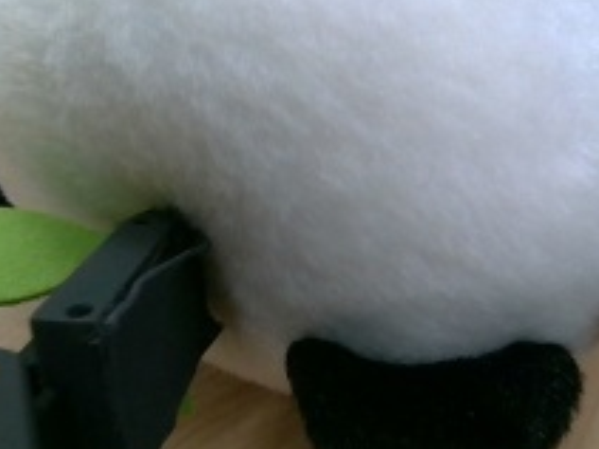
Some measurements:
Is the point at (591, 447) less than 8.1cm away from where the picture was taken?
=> No.
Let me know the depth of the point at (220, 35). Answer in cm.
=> 8.2
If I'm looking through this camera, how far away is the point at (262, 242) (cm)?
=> 8.7
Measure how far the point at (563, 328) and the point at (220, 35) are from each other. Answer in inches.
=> 2.4
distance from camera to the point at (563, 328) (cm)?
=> 8.4
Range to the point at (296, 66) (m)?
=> 0.087
